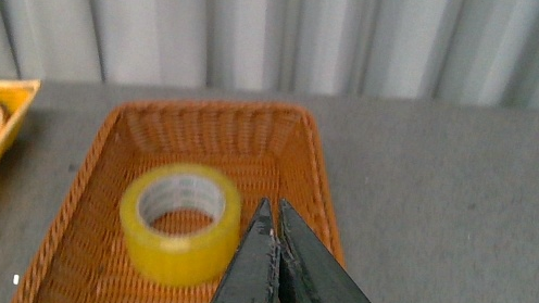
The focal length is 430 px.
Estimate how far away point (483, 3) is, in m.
0.632
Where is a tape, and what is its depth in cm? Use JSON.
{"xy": [190, 259], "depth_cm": 36.0}
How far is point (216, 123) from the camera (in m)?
0.534
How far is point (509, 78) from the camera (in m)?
0.667
